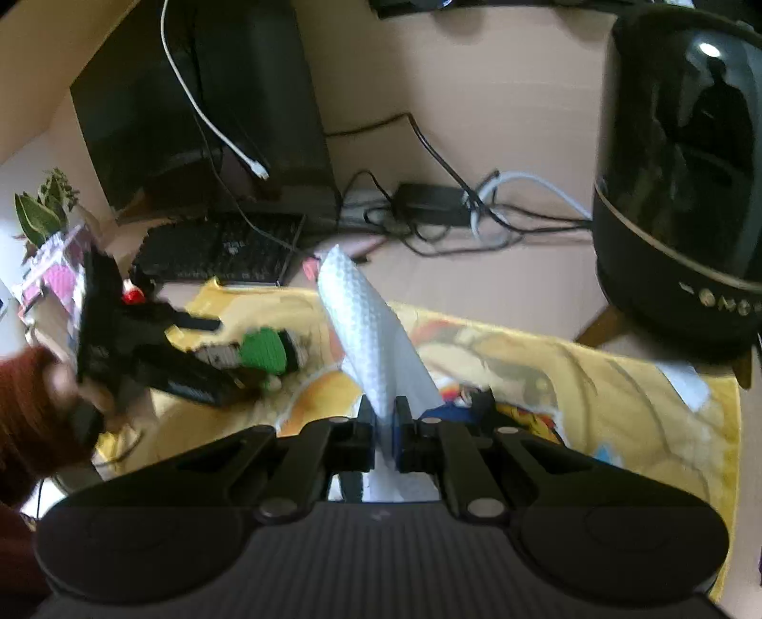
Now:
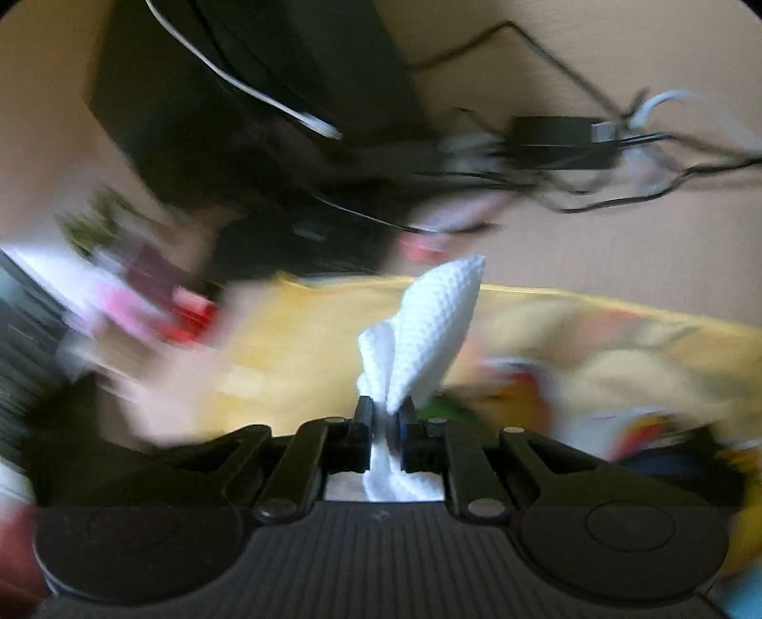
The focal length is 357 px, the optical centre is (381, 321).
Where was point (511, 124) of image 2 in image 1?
[396, 188]
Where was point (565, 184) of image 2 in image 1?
[427, 236]
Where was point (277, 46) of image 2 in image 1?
[242, 101]
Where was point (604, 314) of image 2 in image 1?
[431, 322]
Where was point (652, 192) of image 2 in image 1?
[493, 246]
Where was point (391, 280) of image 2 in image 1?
[285, 290]
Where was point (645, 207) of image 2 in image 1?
[484, 256]
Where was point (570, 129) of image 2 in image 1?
[440, 195]
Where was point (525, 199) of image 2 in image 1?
[394, 243]
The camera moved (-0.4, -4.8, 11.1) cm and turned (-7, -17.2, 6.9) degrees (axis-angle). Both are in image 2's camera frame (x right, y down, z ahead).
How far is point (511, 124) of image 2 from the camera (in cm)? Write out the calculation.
Match in image 1: (396, 188)
Lens distortion: too large to triangulate
Estimated depth ~ 31.6 cm
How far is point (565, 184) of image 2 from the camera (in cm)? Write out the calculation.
Match in image 1: (427, 236)
Lens distortion: too large to triangulate
Estimated depth ~ 29.4 cm
